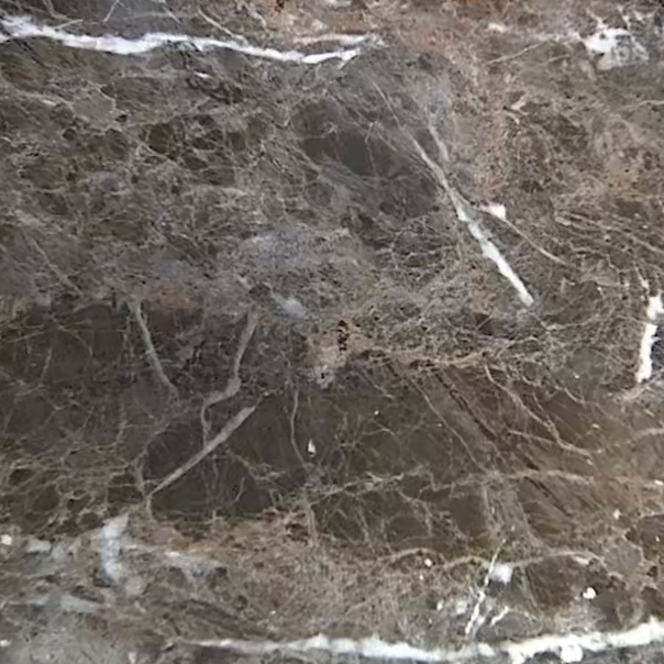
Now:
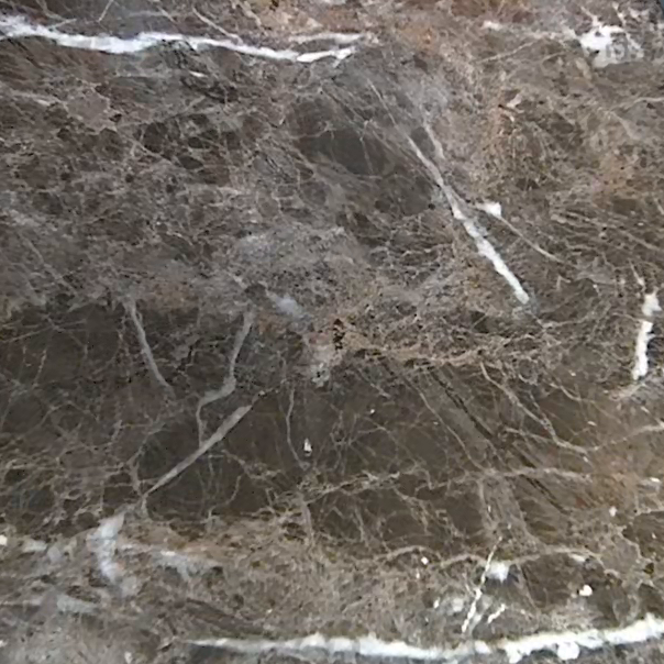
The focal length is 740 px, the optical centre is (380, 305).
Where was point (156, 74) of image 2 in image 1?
[162, 75]
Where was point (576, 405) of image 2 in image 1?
[580, 407]
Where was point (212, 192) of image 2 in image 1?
[217, 193]
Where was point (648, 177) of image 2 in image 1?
[652, 180]
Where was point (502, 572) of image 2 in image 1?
[506, 574]
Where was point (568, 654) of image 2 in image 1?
[572, 657]
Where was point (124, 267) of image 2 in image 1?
[129, 268]
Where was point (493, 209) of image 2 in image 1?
[497, 211]
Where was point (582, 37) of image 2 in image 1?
[587, 40]
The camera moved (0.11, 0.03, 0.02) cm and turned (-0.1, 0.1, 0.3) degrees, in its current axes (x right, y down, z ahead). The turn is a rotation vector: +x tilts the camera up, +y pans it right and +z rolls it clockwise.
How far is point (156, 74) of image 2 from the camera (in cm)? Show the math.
Match in image 1: (162, 75)
Lens distortion: small, but non-square pixels can throw off triangulation
Depth by eye ~ 31.1 cm
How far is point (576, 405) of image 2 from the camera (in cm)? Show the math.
Match in image 1: (580, 407)
Lens distortion: small
With the camera's turn undone = (580, 407) rotated by (0.1, -0.1, -0.3) degrees = (579, 405)
Shift in x = 579 - 576 = 3 px, too small to triangulate
Depth by eye ~ 29.8 cm
